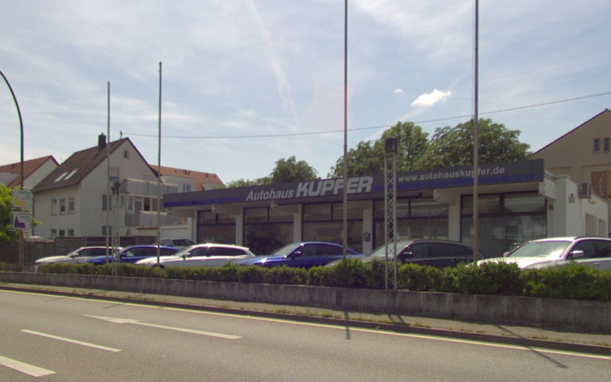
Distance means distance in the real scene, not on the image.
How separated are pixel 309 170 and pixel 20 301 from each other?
43442 mm

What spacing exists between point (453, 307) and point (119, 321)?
6454 mm

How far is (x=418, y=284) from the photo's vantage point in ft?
34.9

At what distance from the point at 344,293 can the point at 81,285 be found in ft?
35.4

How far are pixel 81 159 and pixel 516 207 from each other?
4381 cm

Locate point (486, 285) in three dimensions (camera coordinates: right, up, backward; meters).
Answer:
(3.18, -1.64, -9.67)

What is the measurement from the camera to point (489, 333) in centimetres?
809

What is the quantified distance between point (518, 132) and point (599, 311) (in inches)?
1576

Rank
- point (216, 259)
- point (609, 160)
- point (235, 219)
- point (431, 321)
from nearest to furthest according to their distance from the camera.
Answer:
point (431, 321)
point (216, 259)
point (235, 219)
point (609, 160)

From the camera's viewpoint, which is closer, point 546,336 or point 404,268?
point 546,336

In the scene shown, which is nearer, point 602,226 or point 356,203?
point 356,203

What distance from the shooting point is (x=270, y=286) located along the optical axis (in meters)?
12.6

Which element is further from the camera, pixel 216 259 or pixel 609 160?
pixel 609 160

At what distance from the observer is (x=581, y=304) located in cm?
867

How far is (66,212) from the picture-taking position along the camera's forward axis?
46962 mm

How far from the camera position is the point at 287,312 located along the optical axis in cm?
1062

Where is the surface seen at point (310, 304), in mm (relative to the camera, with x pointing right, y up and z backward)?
(110, -2492, -11839)

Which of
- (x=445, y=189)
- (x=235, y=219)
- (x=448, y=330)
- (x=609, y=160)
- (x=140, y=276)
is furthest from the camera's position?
(x=609, y=160)

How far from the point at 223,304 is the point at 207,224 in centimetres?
1962

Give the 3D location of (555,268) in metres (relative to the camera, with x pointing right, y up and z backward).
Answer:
(4.92, -1.51, -10.99)

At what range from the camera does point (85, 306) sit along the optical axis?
12.8m

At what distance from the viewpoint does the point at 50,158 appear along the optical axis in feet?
213

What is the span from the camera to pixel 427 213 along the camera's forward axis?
26.1 m
